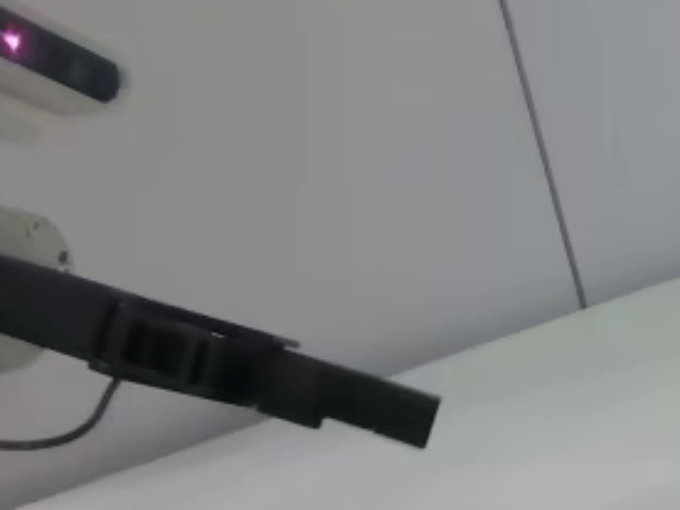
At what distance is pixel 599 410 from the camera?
70.1 cm

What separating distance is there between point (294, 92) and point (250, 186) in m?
0.059

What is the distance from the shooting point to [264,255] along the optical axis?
34.13 inches

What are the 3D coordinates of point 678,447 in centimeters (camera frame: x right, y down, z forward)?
(14.4, 8.2, 62.4)

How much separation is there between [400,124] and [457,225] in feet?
0.226

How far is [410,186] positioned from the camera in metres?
0.874

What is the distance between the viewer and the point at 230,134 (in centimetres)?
85.3

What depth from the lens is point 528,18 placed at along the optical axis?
0.871 meters

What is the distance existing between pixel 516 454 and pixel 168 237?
271 mm

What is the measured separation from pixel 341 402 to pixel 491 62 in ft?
1.430

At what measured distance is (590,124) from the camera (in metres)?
0.886

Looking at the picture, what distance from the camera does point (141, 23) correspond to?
834 mm

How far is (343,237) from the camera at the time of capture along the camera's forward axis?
87.3 cm

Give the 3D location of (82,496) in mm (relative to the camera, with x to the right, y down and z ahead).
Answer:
(-137, 131, 826)

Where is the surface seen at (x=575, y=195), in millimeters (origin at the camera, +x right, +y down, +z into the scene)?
(141, -36, 891)

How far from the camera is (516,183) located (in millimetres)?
885

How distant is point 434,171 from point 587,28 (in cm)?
12.4
